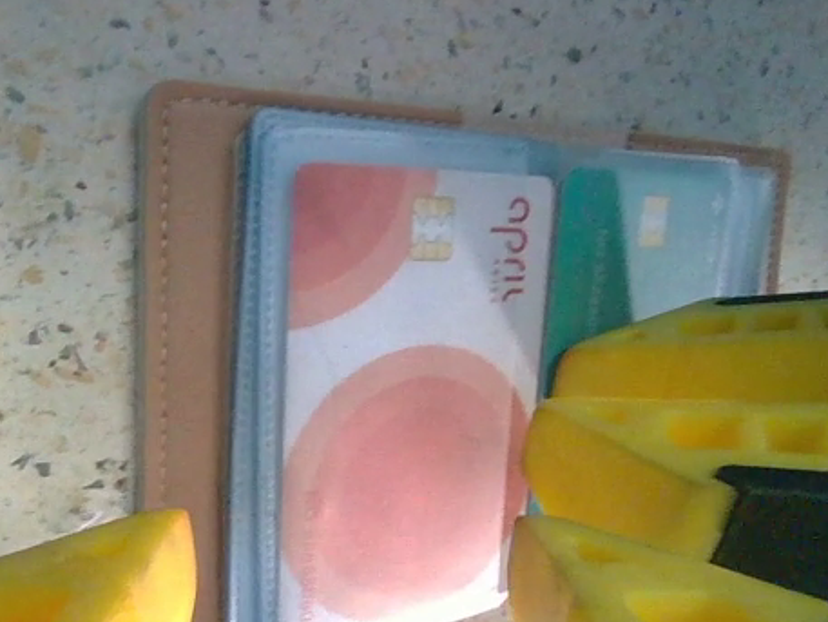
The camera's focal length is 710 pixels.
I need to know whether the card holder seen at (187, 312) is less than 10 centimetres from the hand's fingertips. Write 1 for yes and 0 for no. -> 1
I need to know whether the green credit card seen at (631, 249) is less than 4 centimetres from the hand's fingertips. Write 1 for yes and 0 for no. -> 0
